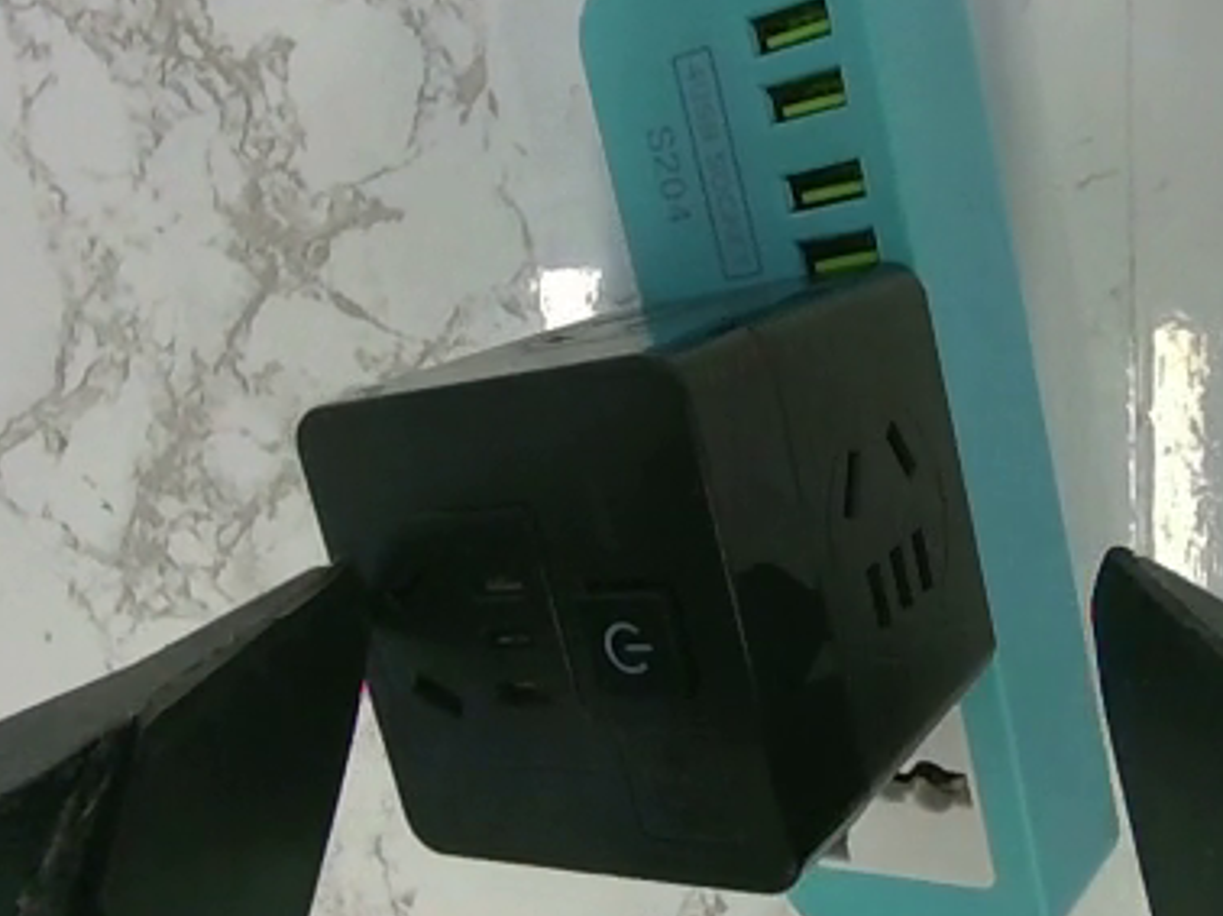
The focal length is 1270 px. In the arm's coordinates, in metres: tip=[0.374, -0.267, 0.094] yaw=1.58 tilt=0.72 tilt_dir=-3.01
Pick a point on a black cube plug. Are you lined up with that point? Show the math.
Black cube plug: at (661, 548)
Going straight down, the gripper lands at: (726, 597)
Offset right in the image ≈ -0.005 m
Offset up in the image ≈ 0.010 m
Image right, in the arm's axes = (cos(yaw), sin(yaw)) = (cos(1.58), sin(1.58)) = (-0.009, 1.000)
Image up, in the arm's axes = (-sin(yaw), cos(yaw)) = (-1.000, -0.009)
Move = offset right × image right + offset up × image up = -0.005 × (-0.009, 1.000) + 0.010 × (-1.000, -0.009) = (-0.010, -0.005) m
Goal = tip + move = (0.374, -0.267) + (-0.010, -0.005) = (0.364, -0.272) m
Distance to move = √((-0.010)² + (-0.005)²) = 0.011 m
Lined up (within 0.02 m)? 0.011 < 0.02, so yes
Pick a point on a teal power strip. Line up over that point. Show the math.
Teal power strip: at (781, 69)
Going straight down, the gripper lands at: (726, 597)
Offset right in the image ≈ 0.004 m
Offset up in the image ≈ 0.065 m
Image right, in the arm's axes = (cos(yaw), sin(yaw)) = (cos(1.58), sin(1.58)) = (-0.009, 1.000)
Image up, in the arm's axes = (-sin(yaw), cos(yaw)) = (-1.000, -0.009)
Move = offset right × image right + offset up × image up = 0.004 × (-0.009, 1.000) + 0.065 × (-1.000, -0.009) = (-0.065, 0.003) m
Goal = tip + move = (0.374, -0.267) + (-0.065, 0.003) = (0.309, -0.264) m
Distance to move = √((-0.065)² + 0.003²) = 0.065 m
Lined up before the move (within 0.02 m)? 0.065 ≥ 0.02, so no
